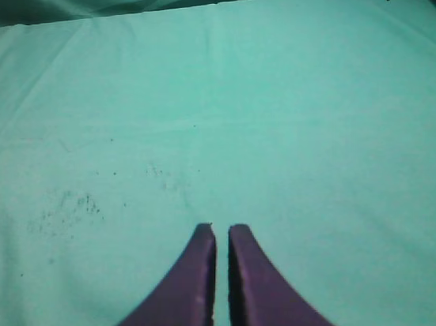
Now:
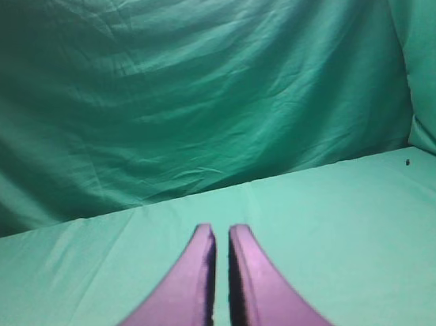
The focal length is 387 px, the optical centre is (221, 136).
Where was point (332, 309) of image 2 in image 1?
[286, 126]
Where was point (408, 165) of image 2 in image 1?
[389, 1]
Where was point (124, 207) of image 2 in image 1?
[71, 17]
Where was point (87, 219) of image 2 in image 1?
[28, 25]
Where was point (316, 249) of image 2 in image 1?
[278, 73]
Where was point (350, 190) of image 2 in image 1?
[323, 20]
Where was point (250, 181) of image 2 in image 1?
[217, 3]
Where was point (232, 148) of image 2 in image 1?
out of view
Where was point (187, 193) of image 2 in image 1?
[145, 10]
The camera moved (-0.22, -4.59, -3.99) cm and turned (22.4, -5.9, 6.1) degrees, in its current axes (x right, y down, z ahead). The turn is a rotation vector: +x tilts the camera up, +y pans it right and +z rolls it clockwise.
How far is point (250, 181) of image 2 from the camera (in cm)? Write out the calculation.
Match in image 1: (217, 3)
Lens distortion: small
Without the rotation = (217, 3) rotated by (-22.4, 5.9, -6.1) degrees = (251, 158)
Disparity in y = 158 - 181 = -23 px
Pixels from centre = 158 - 136 = 22 px
Depth = (focal length * move down - pixels from centre * move ahead) / disparity = (387 * (-4.59) - 22 * (-3.99)) / (-23) = (-1776.33 - (-87.78)) / (-23) = -1688.55 / (-23) = 73.4 cm
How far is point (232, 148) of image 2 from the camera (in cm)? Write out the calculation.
Match in image 1: out of view, so can't triangulate
Depth: about 76.1 cm
